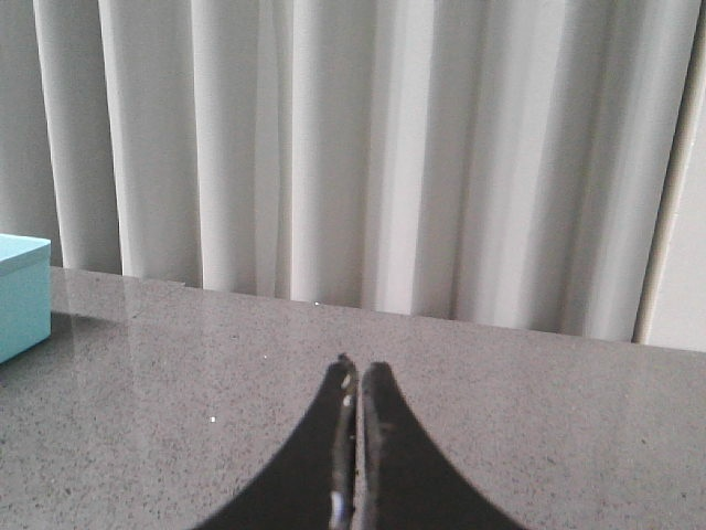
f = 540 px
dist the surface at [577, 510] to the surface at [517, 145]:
15.0in.
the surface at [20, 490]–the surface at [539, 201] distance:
21.2in.
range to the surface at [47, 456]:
15.6in.
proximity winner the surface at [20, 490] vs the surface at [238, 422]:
The surface at [20, 490].
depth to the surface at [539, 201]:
23.9in.
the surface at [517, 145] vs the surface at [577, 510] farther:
The surface at [517, 145].
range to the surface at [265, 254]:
28.7in.
